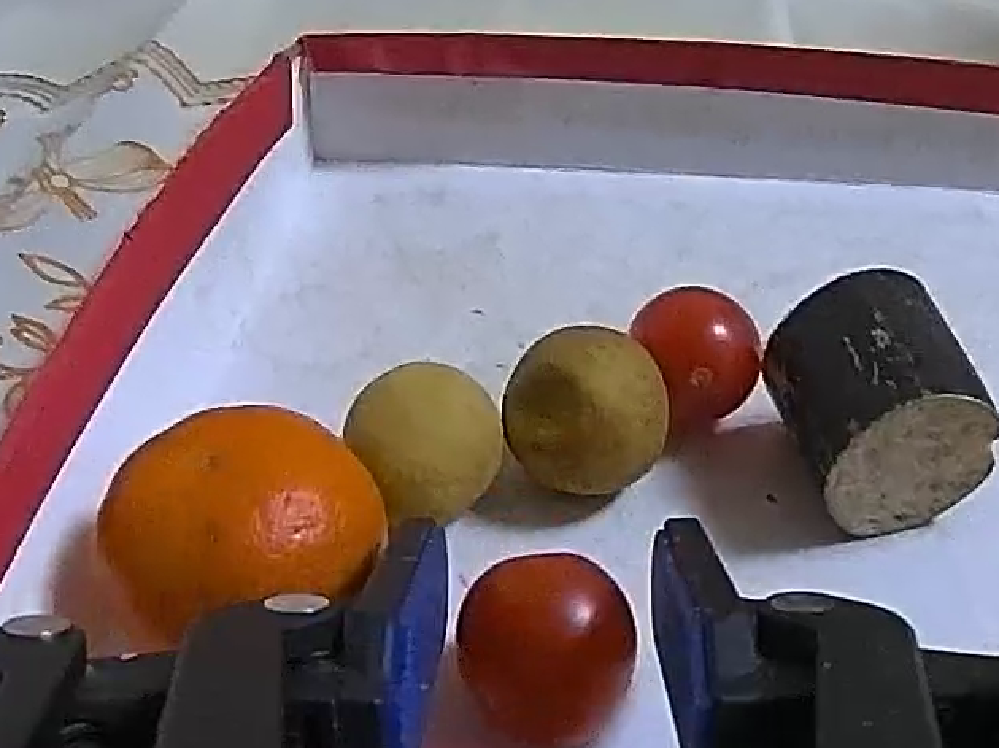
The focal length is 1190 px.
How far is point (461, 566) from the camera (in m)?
0.193
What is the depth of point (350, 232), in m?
0.278
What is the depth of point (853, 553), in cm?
19.7
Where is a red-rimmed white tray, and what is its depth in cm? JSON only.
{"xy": [397, 199], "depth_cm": 29.1}
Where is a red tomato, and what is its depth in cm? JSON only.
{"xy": [698, 334], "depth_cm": 21.3}
